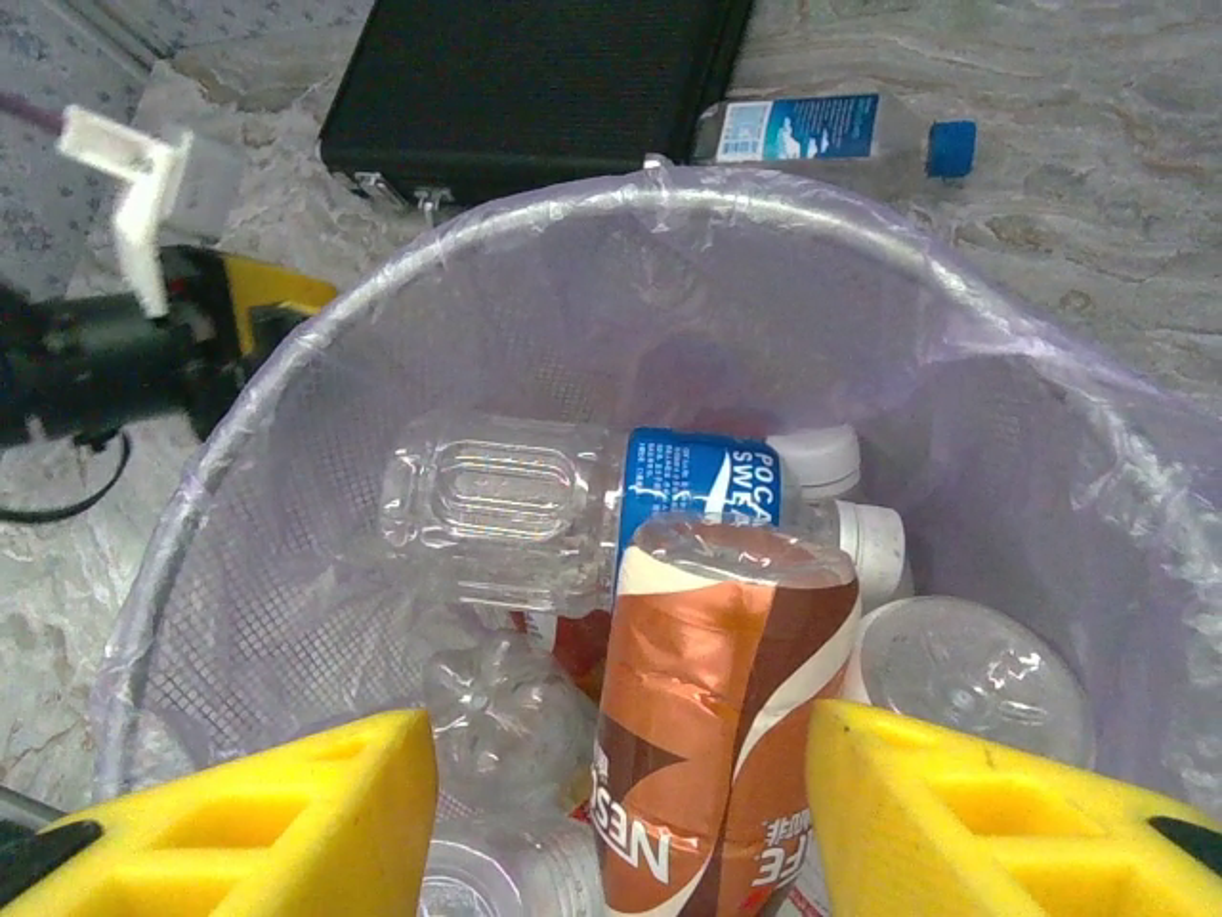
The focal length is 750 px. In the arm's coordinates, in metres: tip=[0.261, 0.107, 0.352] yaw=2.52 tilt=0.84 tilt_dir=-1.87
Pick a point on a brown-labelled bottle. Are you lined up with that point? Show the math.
Brown-labelled bottle: at (726, 726)
Spot straight below the gripper: (741, 732)
Error right in the picture ~ -0.003 m
Error up in the picture ~ 0.002 m
Picture right, in the arm's axes = (cos(yaw), sin(yaw)) = (cos(2.52), sin(2.52)) = (-0.813, 0.582)
Picture up, in the arm's axes = (-sin(yaw), cos(yaw)) = (-0.582, -0.813)
Move = error right * picture right + error up * picture up = -0.003 * (-0.813, 0.582) + 0.002 * (-0.582, -0.813) = (0.001, -0.003) m
Target = tip + move = (0.261, 0.107) + (0.001, -0.003) = (0.262, 0.104) m
Length of the move = sqrt(0.001**2 + (-0.003)**2) = 0.003 m
Lined up (within 0.02 m)? 0.003 < 0.02, so yes
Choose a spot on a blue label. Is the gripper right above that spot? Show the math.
Blue label: at (692, 474)
Spot straight below the gripper: (741, 732)
Error right in the picture ~ -0.017 m
Error up in the picture ~ 0.073 m
Picture right, in the arm's axes = (cos(yaw), sin(yaw)) = (cos(2.52), sin(2.52)) = (-0.813, 0.582)
Picture up, in the arm's axes = (-sin(yaw), cos(yaw)) = (-0.582, -0.813)
Move = error right * picture right + error up * picture up = -0.017 * (-0.813, 0.582) + 0.073 * (-0.582, -0.813) = (-0.029, -0.069) m
Target = tip + move = (0.261, 0.107) + (-0.029, -0.069) = (0.232, 0.038) m
Length of the move = sqrt((-0.029)**2 + (-0.069)**2) = 0.075 m
Lined up (within 0.02 m)? 0.075 >= 0.02, so no
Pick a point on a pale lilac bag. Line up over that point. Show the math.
Pale lilac bag: at (575, 213)
Spot straight below the gripper: (741, 732)
Error right in the picture ~ -0.027 m
Error up in the picture ~ 0.125 m
Picture right, in the arm's axes = (cos(yaw), sin(yaw)) = (cos(2.52), sin(2.52)) = (-0.813, 0.582)
Picture up, in the arm's axes = (-sin(yaw), cos(yaw)) = (-0.582, -0.813)
Move = error right * picture right + error up * picture up = -0.027 * (-0.813, 0.582) + 0.125 * (-0.582, -0.813) = (-0.051, -0.117) m
Target = tip + move = (0.261, 0.107) + (-0.051, -0.117) = (0.210, -0.010) m
Length of the move = sqrt((-0.051)**2 + (-0.117)**2) = 0.128 m
Lined up to begin with (within 0.02 m)? 0.128 >= 0.02, so no
